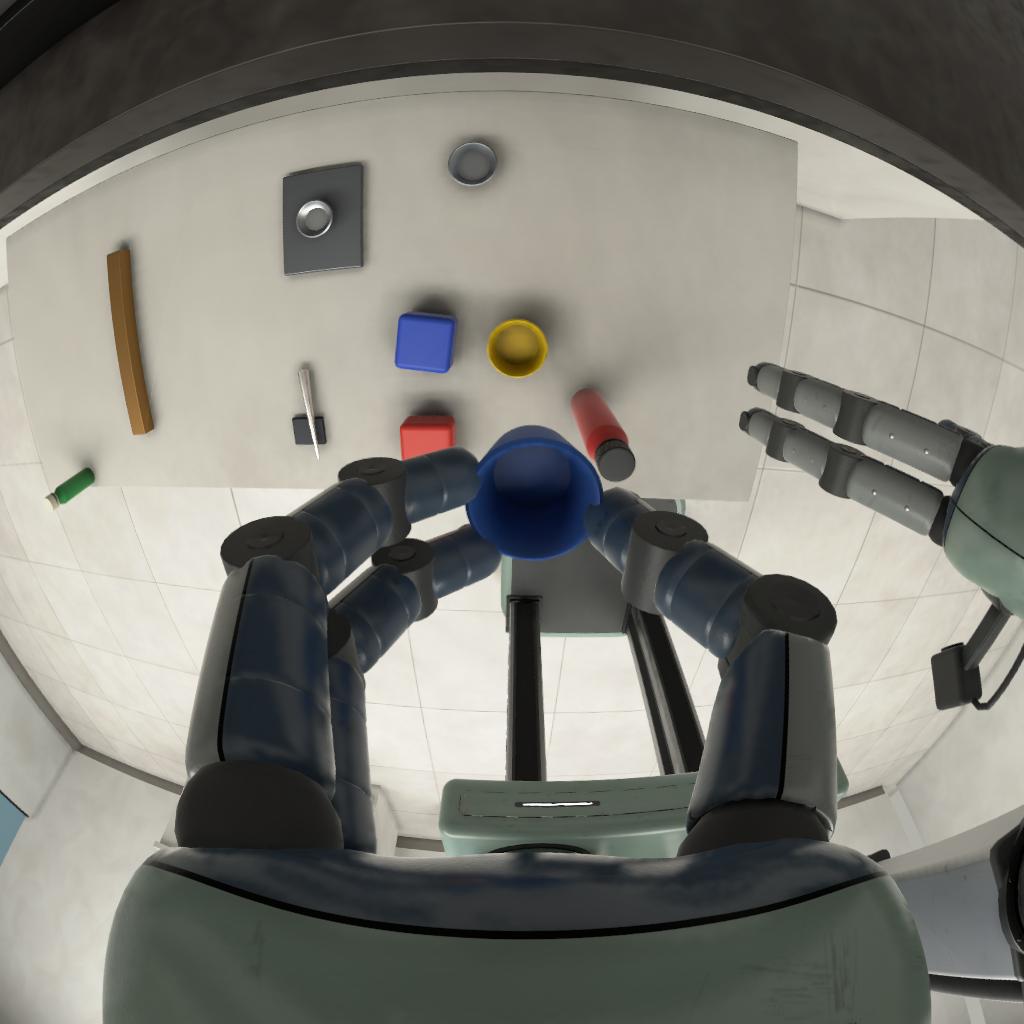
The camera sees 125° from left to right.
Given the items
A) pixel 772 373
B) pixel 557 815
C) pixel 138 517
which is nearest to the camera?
pixel 772 373

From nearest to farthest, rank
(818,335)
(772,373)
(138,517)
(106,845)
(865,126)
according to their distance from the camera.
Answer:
(772,373), (865,126), (818,335), (138,517), (106,845)

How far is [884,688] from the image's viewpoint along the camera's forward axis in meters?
2.003

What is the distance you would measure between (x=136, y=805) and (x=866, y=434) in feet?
15.403

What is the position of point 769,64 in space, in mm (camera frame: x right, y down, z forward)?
(175, -304, 177)

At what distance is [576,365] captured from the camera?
419mm

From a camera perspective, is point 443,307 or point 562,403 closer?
point 443,307

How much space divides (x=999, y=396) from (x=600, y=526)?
7.733 ft

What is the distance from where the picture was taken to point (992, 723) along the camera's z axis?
1924 mm

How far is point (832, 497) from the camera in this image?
4.656 feet

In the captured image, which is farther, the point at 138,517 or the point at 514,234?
the point at 138,517

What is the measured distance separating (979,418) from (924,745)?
10.114 feet

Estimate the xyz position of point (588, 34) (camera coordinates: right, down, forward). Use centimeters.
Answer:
(5.0, -31.0, 18.7)

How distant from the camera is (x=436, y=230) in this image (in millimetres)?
359

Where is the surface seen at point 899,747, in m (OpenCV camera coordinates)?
(3.018, 1.834, 2.427)

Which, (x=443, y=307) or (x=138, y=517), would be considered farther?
(x=138, y=517)

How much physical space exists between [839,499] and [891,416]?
1.672m

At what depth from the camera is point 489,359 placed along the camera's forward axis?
38.8cm

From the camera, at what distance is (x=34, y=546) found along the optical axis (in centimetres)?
160.3

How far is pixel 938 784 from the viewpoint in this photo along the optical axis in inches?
90.41

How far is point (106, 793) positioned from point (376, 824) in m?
2.826

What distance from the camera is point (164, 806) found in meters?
2.532

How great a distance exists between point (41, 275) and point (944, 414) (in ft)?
8.089
